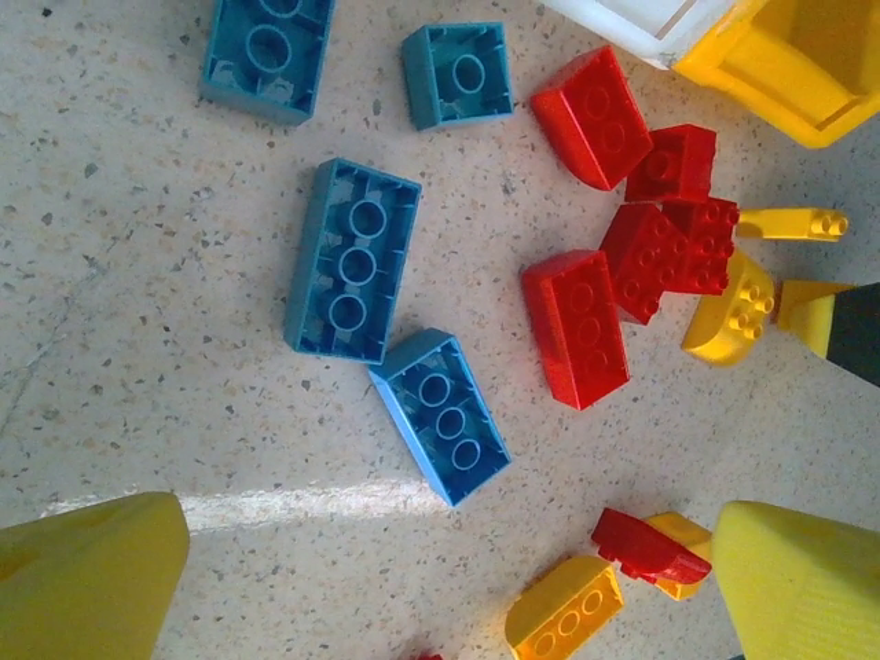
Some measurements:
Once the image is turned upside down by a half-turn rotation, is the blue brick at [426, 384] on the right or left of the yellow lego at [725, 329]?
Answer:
right
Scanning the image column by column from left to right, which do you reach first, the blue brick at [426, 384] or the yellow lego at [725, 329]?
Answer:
the blue brick
